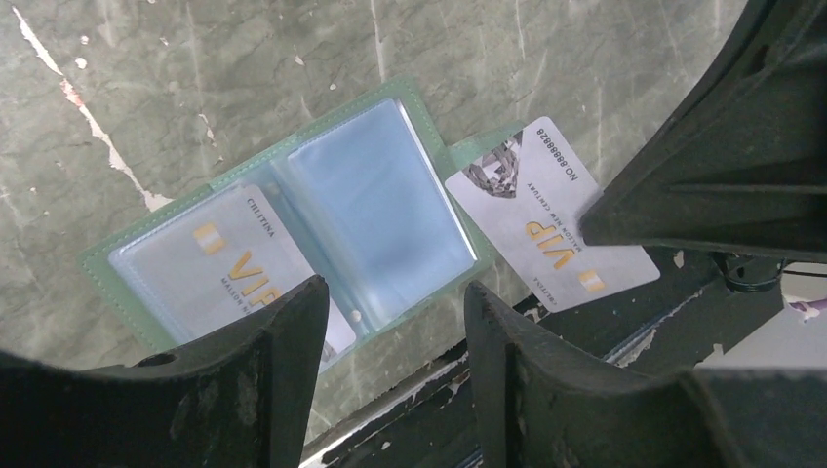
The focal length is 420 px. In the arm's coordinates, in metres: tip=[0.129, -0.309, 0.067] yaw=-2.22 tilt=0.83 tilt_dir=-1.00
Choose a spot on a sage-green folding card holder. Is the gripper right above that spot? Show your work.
Sage-green folding card holder: pixel (294, 235)
Spot straight below the gripper: (361, 261)
Offset right in the image ≈ -0.031 m
Offset up in the image ≈ 0.013 m
Image right, in the arm's axes = (cos(yaw), sin(yaw)) = (cos(-2.22), sin(-2.22)) = (-0.605, -0.797)
Image up, in the arm's axes = (-sin(yaw), cos(yaw)) = (0.797, -0.605)
Move = offset right · image right + offset up · image up = -0.031 · (-0.605, -0.797) + 0.013 · (0.797, -0.605) = (0.029, 0.017) m
New position = tip + move = (0.129, -0.309) + (0.029, 0.017) = (0.158, -0.292) m
Distance to move = √(0.029² + 0.017²) = 0.034 m
Lined up (within 0.02 m)? 0.034 ≥ 0.02, so no
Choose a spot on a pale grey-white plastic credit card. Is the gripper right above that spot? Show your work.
Pale grey-white plastic credit card: pixel (234, 278)
Spot straight below the gripper: (361, 261)
Offset right in the image ≈ -0.055 m
Offset up in the image ≈ -0.004 m
Image right, in the arm's axes = (cos(yaw), sin(yaw)) = (cos(-2.22), sin(-2.22)) = (-0.605, -0.797)
Image up, in the arm's axes = (-sin(yaw), cos(yaw)) = (0.797, -0.605)
Move = offset right · image right + offset up · image up = -0.055 · (-0.605, -0.797) + (-0.004) · (0.797, -0.605) = (0.030, 0.046) m
New position = tip + move = (0.129, -0.309) + (0.030, 0.046) = (0.159, -0.263) m
Distance to move = √(0.030² + 0.046²) = 0.055 m
Lined up (within 0.02 m)? 0.055 ≥ 0.02, so no
